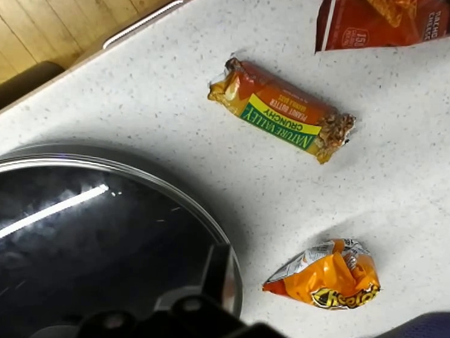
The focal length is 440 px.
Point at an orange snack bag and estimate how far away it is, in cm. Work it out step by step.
Pixel: (340, 277)
Opposite edges: (283, 296), (373, 262)
Size in pixels = sqrt((373 - 283)^2 + (296 - 262)^2) = 96 px
Real size ≈ 9.4 cm
Depth = focal length * real size / size in pixels = 440 * 9.4 / 96 = 43.1 cm
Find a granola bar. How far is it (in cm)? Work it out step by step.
Pixel: (280, 111)
Opposite edges: (220, 78), (344, 143)
Size in pixels = sqrt((344 - 220)^2 + (143 - 78)^2) = 140 px
Real size ≈ 11.6 cm
Depth = focal length * real size / size in pixels = 440 * 11.6 / 140 = 36.5 cm
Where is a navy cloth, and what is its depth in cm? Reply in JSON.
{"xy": [440, 331], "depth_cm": 53.4}
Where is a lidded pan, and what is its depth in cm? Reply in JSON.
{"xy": [60, 257], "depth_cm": 40.4}
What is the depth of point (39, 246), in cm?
39.6
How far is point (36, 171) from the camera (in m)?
0.357
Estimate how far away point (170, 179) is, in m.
0.360
